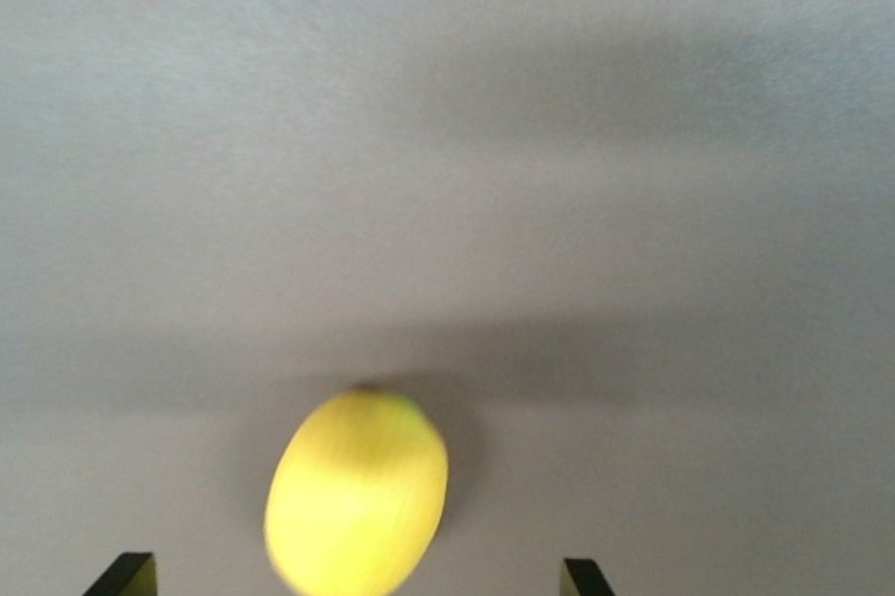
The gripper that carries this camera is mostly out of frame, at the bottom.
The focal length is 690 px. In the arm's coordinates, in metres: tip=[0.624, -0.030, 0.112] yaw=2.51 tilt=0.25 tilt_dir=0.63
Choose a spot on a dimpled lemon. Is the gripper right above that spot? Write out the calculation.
Dimpled lemon: pixel (355, 498)
Where the gripper would land: (388, 446)
Gap right in the picture ~ -0.011 m
Gap up in the picture ~ -0.014 m
Picture right, in the arm's axes = (cos(yaw), sin(yaw)) = (cos(2.51), sin(2.51)) = (-0.807, 0.590)
Picture up, in the arm's axes = (-sin(yaw), cos(yaw)) = (-0.590, -0.807)
Move = gap right * picture right + gap up * picture up = -0.011 * (-0.807, 0.590) + (-0.014) * (-0.590, -0.807) = (0.017, 0.005) m
New position = tip + move = (0.624, -0.030) + (0.017, 0.005) = (0.641, -0.025) m
Distance to move = sqrt(0.017**2 + 0.005**2) = 0.018 m
Lined up (within 0.02 m)? 0.018 < 0.02, so yes
